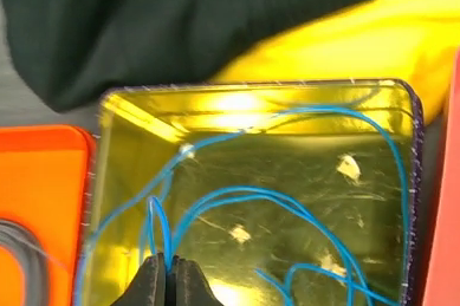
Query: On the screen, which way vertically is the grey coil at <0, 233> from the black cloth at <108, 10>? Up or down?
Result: down
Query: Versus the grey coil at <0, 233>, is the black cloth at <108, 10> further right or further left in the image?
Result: right
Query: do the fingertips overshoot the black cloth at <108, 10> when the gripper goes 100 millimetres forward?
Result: nope
